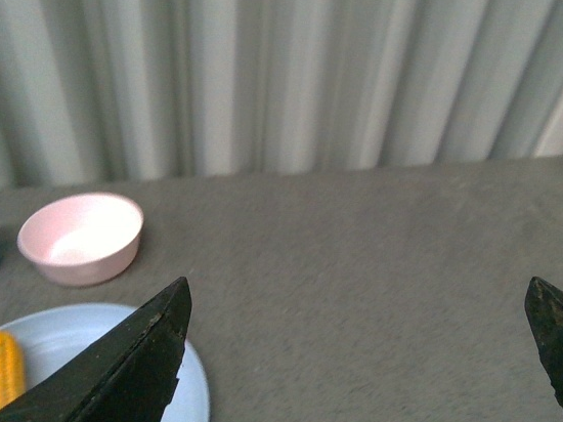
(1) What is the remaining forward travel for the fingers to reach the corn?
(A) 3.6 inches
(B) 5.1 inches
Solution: (B) 5.1 inches
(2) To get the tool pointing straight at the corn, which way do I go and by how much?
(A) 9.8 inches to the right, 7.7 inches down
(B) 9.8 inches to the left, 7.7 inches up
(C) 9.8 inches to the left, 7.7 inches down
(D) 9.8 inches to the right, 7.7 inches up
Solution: (C) 9.8 inches to the left, 7.7 inches down
